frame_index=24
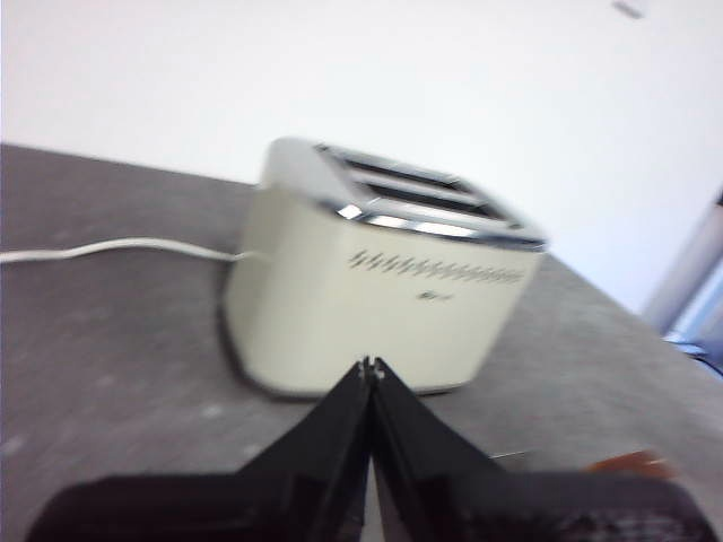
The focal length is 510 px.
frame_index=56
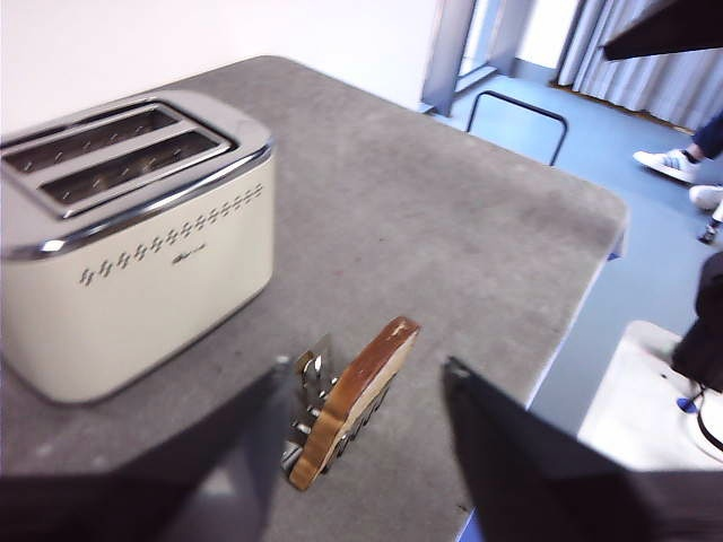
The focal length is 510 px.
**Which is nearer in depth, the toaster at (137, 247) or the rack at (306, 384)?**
The toaster

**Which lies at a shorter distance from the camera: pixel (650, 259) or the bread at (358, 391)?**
The bread at (358, 391)

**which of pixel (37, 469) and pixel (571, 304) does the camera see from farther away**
Pixel (571, 304)

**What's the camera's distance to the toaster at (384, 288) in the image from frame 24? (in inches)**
14.9 inches

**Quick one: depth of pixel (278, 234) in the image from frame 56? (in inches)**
25.5 inches

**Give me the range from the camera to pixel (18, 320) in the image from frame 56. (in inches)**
13.8 inches

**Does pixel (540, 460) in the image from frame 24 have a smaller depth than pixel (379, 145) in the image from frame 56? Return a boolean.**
True

